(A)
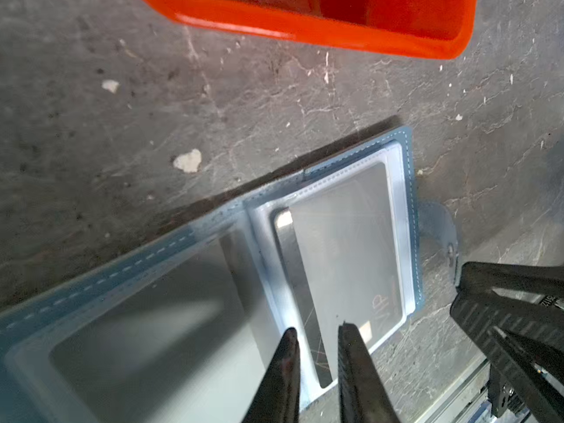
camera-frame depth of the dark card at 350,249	129 millimetres.
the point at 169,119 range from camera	91 millimetres.
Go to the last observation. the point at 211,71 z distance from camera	91 millimetres.
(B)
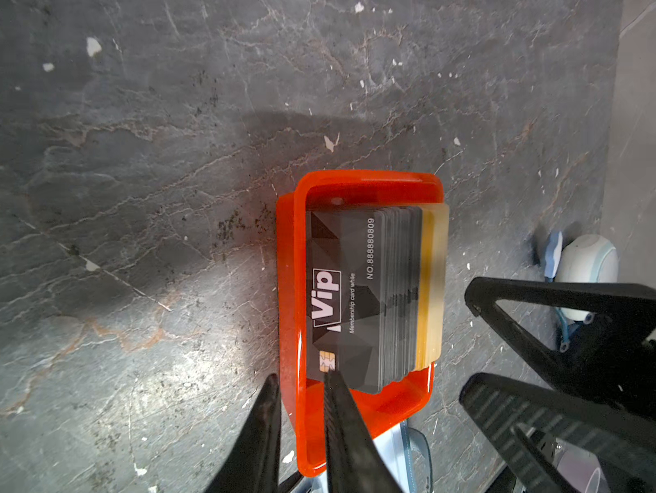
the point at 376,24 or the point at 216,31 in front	The point at 216,31.
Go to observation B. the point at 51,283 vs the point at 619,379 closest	The point at 51,283.
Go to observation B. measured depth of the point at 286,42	135 millimetres.
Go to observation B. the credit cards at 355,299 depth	139 millimetres.
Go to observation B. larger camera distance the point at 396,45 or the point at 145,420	The point at 396,45.
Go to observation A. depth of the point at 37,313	91 millimetres.
